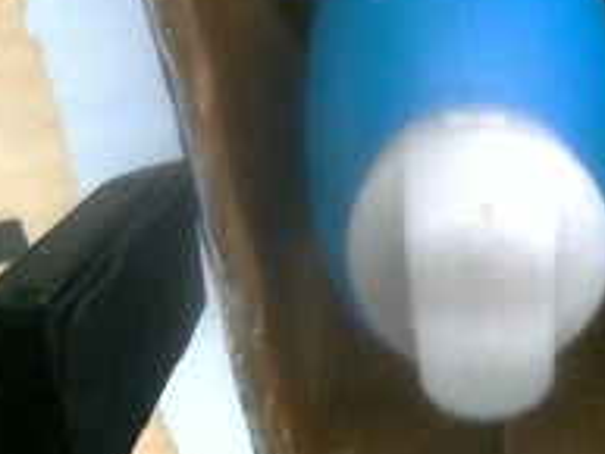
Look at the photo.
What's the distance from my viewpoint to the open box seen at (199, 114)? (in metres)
0.111
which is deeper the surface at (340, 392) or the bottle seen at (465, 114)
surface at (340, 392)
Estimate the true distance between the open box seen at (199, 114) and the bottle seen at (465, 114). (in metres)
0.046
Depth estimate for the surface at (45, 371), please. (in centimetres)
7.2
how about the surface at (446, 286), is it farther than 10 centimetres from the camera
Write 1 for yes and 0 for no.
0
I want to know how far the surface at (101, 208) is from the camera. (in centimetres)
9.1
